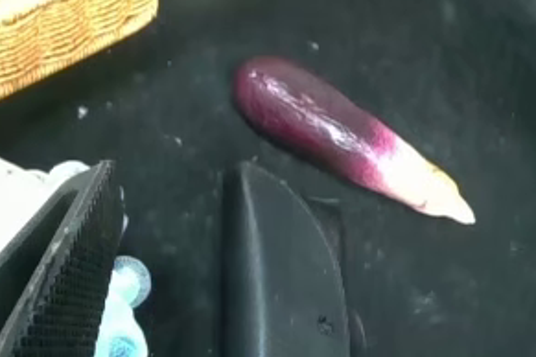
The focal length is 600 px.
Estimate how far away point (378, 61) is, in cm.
41.8
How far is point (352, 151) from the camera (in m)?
0.35
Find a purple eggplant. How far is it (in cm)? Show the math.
Position in the image: (297, 111)
Opposite edges: (236, 76), (466, 203)
Apparent span = sqrt((466 - 236)^2 + (203 - 76)^2) = 263 px
Physical span ≈ 16.3 cm
Depth = focal length * physical span / apparent span = 600 * 16.3 / 263 = 37.2 cm
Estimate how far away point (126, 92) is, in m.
0.35
